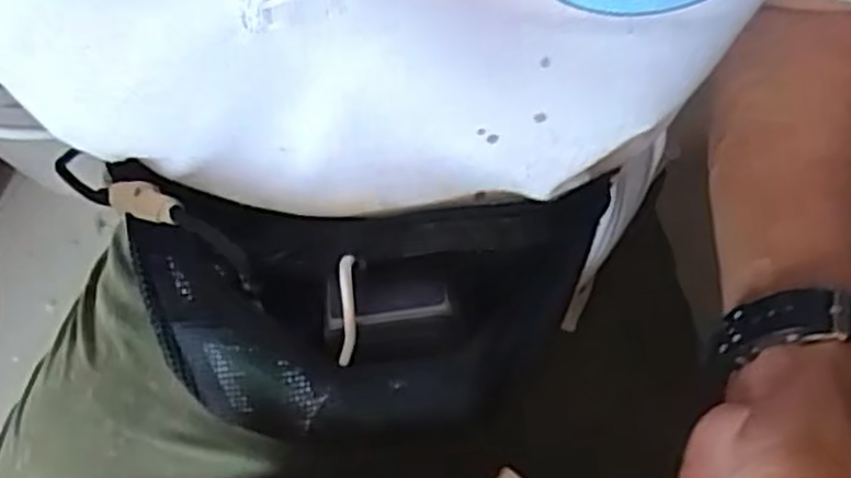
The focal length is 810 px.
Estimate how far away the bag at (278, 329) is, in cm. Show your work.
Opposite edges: (110, 180), (609, 194)
True size ≈ 22.8 cm
Size in the image = √((609 - 110)² + (194 - 180)²) = 499 px
Depth = focal length · true size / size in the image = 810 · 22.8 / 499 = 37.0 cm
